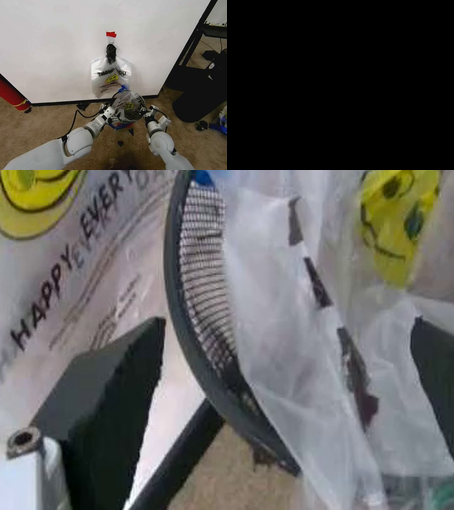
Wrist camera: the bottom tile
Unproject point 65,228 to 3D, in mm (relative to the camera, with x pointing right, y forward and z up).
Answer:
(-124, 319, 65)

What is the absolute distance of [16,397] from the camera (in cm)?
29.3

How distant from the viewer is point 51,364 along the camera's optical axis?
31.9 centimetres

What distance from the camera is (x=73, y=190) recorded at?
0.323 meters

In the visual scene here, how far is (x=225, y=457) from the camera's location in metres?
0.554

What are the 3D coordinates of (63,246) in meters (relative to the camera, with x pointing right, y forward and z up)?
(-0.126, 0.318, 0.055)

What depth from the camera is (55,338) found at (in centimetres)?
32.0

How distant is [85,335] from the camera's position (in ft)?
1.135

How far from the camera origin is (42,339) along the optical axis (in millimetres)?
309

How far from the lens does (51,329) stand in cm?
31.6

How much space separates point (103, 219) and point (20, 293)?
8.9 cm

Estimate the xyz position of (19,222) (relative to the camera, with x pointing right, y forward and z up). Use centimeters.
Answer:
(-14.3, 28.5, 6.1)

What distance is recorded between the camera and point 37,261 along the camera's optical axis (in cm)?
30.0
